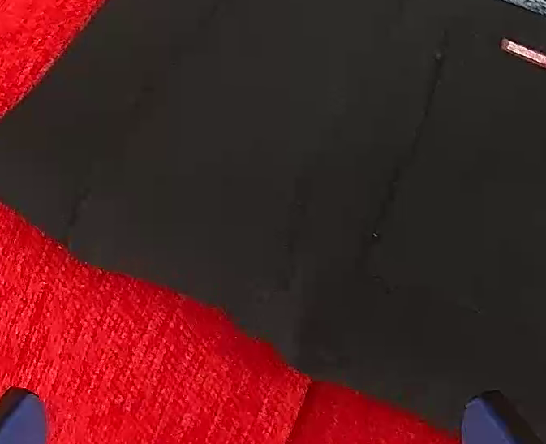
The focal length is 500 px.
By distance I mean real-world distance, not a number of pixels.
### What's the spatial distance between pixel (471, 28) and pixel (296, 346)?
About 130 mm.

### Estimate the camera's range to pixel (471, 28).
I'd say 166 mm.

### Find the depth of pixel (315, 330).
Maybe 143 mm.

